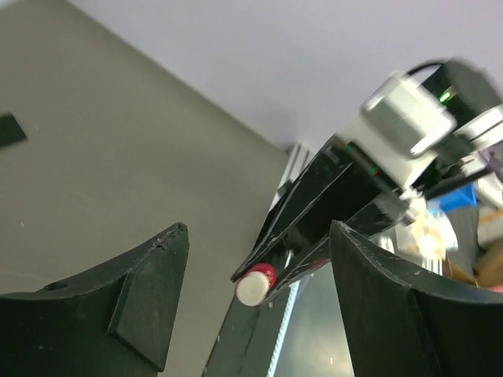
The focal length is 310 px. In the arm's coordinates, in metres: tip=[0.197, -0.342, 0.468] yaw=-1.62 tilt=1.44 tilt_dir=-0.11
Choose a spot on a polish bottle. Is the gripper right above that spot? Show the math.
Polish bottle: pixel (255, 284)
Where the gripper would land: (133, 331)
Error right in the picture: about 0.015 m
Error up in the picture: about -0.017 m (as if seen from straight overhead; perspective puts the point's pixel above the landing spot)
Picture right, in the arm's axes = (cos(yaw), sin(yaw)) = (cos(-1.62), sin(-1.62)) = (-0.049, -0.999)
Picture up, in the arm's axes = (-sin(yaw), cos(yaw)) = (0.999, -0.049)
Move = error right * picture right + error up * picture up = 0.015 * (-0.049, -0.999) + (-0.017) * (0.999, -0.049) = (-0.018, -0.014) m
Goal = tip + move = (0.197, -0.342) + (-0.018, -0.014) = (0.179, -0.356) m
Distance to move = sqrt((-0.018)^2 + (-0.014)^2) = 0.023 m
Lined up (within 0.02 m)? 0.023 >= 0.02, so no
